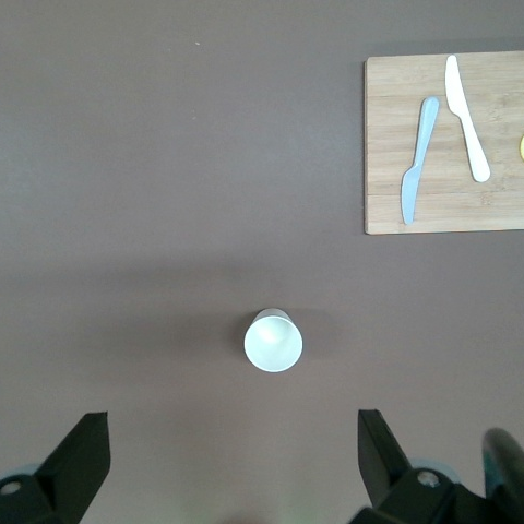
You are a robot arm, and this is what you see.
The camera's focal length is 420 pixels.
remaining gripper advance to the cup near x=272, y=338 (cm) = 41
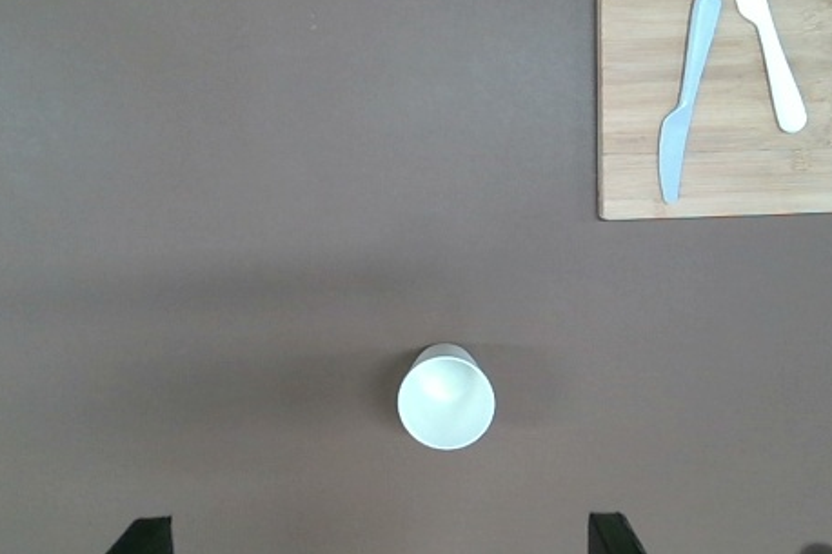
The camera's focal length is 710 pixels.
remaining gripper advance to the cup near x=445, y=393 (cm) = 41
